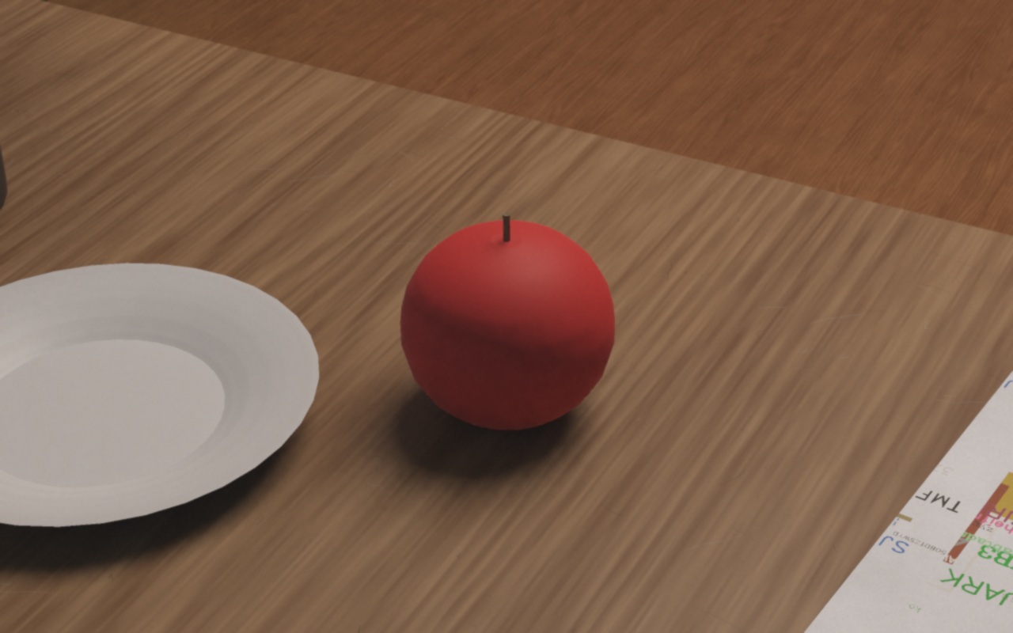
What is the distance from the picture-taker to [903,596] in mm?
591

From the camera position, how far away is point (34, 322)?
2.359 feet

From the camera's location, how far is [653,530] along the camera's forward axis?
632 millimetres

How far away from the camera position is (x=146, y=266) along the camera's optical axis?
29.13 inches

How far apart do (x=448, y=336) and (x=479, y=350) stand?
1.2 centimetres

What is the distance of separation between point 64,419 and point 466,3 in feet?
7.160

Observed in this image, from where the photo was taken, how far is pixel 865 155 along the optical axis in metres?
2.418

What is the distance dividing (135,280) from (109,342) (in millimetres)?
29

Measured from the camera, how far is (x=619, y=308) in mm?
741

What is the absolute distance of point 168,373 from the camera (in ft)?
2.303

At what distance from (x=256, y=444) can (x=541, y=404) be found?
0.097 m

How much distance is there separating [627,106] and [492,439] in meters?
1.894

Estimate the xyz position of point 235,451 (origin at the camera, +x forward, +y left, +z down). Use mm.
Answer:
(649, 91, 45)

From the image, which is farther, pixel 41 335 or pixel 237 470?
pixel 41 335

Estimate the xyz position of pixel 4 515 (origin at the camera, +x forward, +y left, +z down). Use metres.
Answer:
(0.617, 0.160, 0.064)

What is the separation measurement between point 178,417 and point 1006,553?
28.4cm

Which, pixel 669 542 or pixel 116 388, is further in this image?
pixel 116 388

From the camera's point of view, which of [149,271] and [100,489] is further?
[149,271]

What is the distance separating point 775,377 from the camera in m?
0.703

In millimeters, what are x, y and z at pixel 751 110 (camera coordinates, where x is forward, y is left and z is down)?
(2521, -320, -269)

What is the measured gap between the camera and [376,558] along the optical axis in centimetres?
62.2
